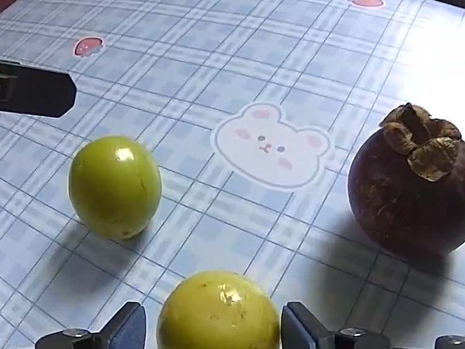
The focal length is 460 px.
### If the image were flipped left-to-right, on which side of the green fruit located at <115, 187> would the mangosteen be, right or left?
(a) left
(b) right
a

### Swinging the camera left or right: which one points it more away from the mangosteen?
(a) right
(b) left
b

### If you spun the picture half a turn, which of the mangosteen or the yellow-green fruit located at <218, 333> would sit higher in the frame?
(a) the yellow-green fruit
(b) the mangosteen
a

### Rotating the picture 90 degrees counterclockwise, which would sit farther right, the yellow-green fruit located at <218, 333> or the mangosteen?
(a) the yellow-green fruit
(b) the mangosteen
a

### To move the green fruit located at <115, 187> toward the middle of the image, do I slide it right or left?
(a) left
(b) right
b

